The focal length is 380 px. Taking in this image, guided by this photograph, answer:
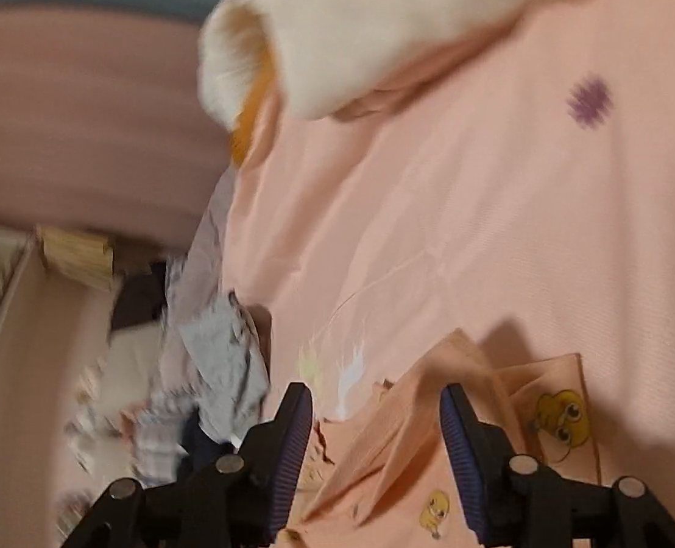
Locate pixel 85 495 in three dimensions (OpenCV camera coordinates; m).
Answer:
(-0.986, 0.795, 0.986)

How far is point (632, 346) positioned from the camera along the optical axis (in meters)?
0.094

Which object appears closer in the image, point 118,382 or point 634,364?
point 634,364

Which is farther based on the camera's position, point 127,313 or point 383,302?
point 127,313

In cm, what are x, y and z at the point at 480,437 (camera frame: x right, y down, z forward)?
(3.6, 4.2, 8.5)

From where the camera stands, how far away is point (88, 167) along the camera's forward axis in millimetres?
1207

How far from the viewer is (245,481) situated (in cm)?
7.4

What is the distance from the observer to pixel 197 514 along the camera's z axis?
0.061 m

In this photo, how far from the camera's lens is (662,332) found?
8.4 cm

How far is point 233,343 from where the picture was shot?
23.71 inches

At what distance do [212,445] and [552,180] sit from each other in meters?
0.765

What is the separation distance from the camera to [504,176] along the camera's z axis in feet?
0.564

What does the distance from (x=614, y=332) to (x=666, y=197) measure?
51 millimetres

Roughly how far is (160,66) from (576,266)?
1.272m

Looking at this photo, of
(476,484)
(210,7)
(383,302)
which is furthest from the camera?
(210,7)

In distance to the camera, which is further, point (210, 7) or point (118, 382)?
point (118, 382)

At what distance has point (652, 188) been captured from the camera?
0.306 ft

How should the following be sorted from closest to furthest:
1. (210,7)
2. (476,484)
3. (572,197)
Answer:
(476,484), (572,197), (210,7)

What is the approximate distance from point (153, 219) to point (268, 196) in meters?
1.223

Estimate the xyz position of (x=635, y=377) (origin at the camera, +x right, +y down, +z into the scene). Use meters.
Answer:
(0.096, 0.033, 0.090)

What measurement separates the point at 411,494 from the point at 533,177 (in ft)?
0.582

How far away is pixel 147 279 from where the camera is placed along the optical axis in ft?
4.669

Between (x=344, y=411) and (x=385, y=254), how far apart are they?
0.137 m
